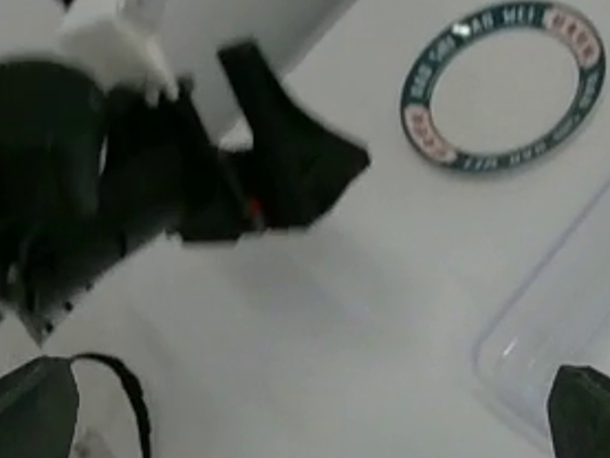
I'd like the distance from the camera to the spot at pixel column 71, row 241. 0.391 m
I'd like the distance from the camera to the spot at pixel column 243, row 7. 0.968 m
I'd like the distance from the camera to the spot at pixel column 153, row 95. 0.432 m
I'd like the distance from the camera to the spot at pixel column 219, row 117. 1.015 m
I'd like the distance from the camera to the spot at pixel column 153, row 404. 0.773 m
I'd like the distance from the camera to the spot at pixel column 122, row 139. 0.429 m
